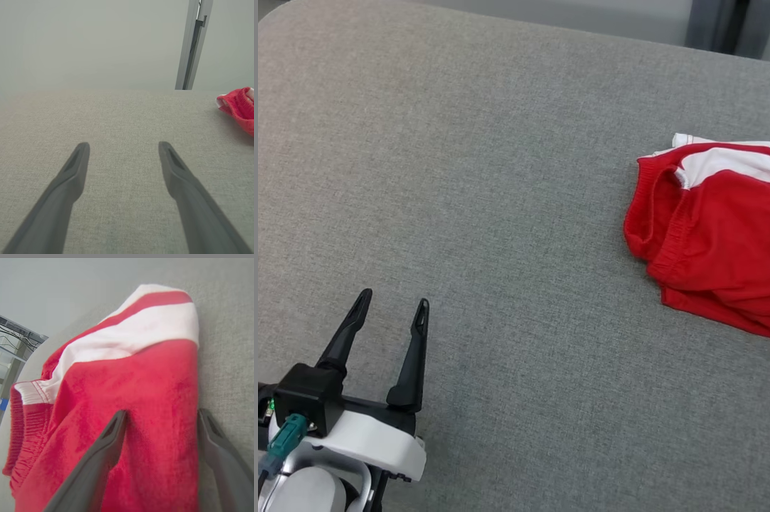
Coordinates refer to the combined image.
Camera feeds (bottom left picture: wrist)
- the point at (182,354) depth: 10.1 centimeters
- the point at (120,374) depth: 13.2 centimeters
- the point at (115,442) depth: 8.3 centimeters
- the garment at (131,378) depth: 12.2 centimeters
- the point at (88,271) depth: 55.6 centimeters
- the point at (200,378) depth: 11.4 centimeters
